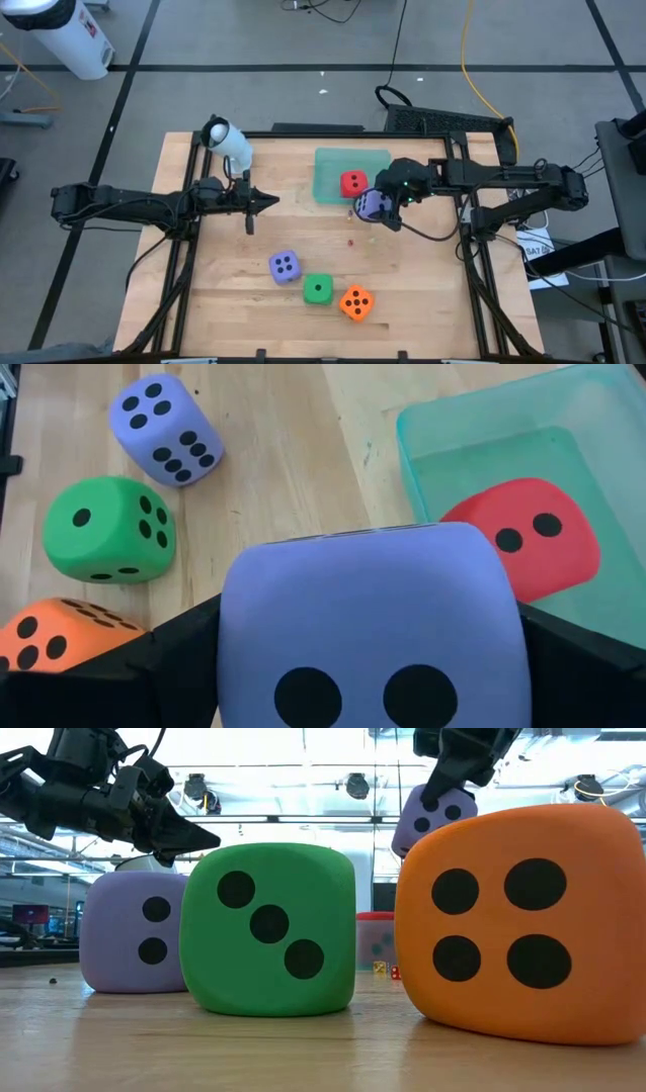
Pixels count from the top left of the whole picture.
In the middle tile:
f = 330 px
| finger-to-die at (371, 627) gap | 34 mm |
